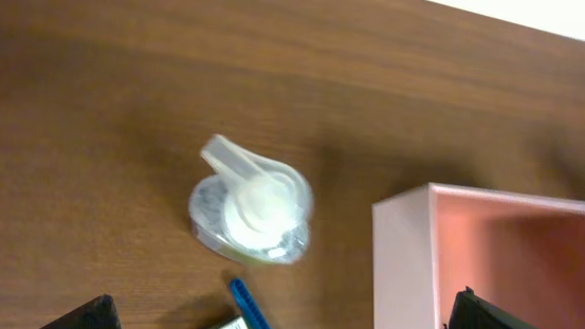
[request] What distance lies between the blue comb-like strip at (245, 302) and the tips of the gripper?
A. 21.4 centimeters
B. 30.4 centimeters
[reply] A
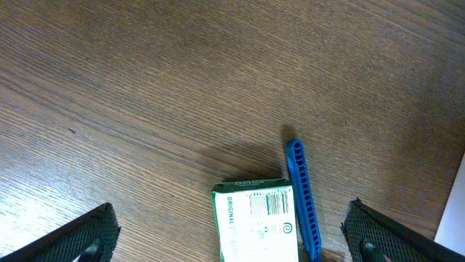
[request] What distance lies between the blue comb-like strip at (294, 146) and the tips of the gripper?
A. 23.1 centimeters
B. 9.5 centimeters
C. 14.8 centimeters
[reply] B
